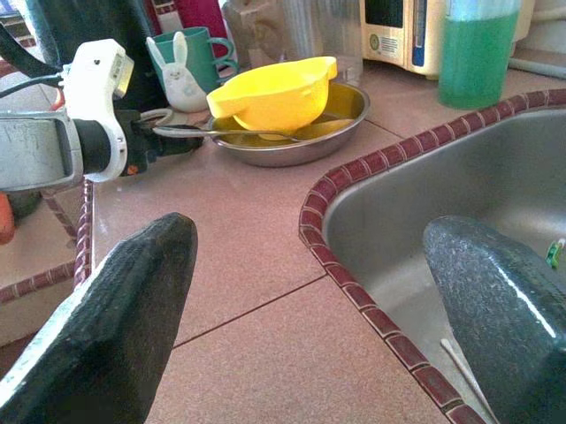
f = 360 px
Seen from the camera, the spoon at (x=222, y=132) lies at a depth of 325 mm.
Seen from the camera, the spot at (x=439, y=89) lies at a depth of 367 mm.
Seen from the camera, the spot at (x=195, y=166) lies at a depth of 357 mm.
Seen from the camera, the spot at (x=494, y=350) lies at a depth of 70 mm.
